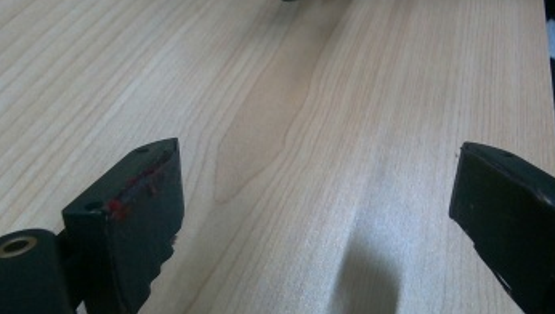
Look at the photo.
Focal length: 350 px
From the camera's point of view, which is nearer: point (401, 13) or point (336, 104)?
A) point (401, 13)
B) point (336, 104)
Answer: B)
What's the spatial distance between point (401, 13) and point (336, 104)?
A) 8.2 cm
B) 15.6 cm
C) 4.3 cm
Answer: A)
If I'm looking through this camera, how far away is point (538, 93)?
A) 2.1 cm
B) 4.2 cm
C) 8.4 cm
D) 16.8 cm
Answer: D)
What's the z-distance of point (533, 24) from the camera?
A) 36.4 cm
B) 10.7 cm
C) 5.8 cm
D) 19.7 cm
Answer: D)
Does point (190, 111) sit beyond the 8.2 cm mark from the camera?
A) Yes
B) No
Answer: A)
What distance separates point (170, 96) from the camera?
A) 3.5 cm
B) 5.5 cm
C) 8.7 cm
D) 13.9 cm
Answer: D)
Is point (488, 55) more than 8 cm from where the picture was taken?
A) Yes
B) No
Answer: A)
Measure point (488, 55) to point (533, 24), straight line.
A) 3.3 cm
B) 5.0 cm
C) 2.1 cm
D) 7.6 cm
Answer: B)
